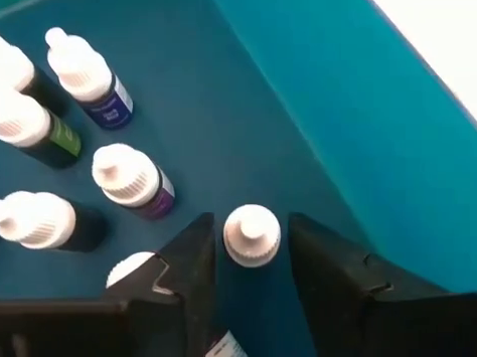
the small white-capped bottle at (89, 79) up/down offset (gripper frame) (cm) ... up: 5
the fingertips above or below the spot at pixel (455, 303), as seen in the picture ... above
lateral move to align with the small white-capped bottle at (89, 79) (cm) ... left: 6
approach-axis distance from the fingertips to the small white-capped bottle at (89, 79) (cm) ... 2
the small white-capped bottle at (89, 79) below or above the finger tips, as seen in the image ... above
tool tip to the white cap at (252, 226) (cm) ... 1
